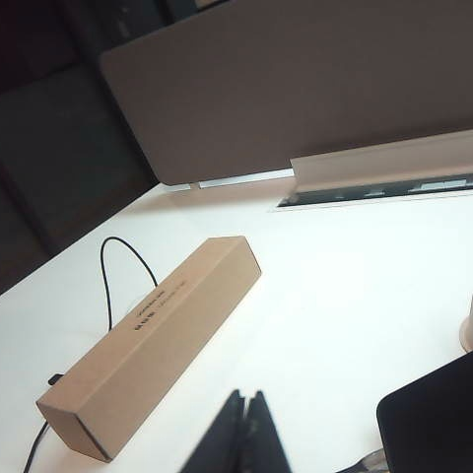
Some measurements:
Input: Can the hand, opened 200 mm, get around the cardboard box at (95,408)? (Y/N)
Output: Y
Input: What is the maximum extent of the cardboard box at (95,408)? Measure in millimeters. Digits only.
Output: 295
